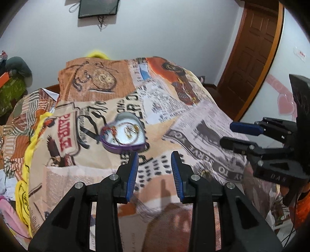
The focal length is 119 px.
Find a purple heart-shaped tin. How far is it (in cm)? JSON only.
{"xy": [124, 133], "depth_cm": 25.7}
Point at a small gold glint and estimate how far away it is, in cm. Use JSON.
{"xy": [205, 172], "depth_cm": 20.2}
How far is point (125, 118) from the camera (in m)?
0.280
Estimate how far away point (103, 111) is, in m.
0.328
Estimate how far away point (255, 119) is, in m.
0.931
